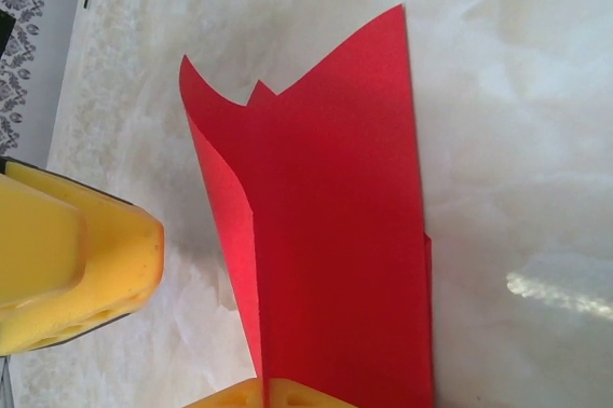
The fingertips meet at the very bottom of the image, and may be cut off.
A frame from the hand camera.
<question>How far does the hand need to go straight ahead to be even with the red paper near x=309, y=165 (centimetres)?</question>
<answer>5.0 centimetres</answer>
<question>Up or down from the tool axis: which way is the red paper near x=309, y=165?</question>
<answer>Up</answer>
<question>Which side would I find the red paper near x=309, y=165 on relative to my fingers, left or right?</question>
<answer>Right</answer>
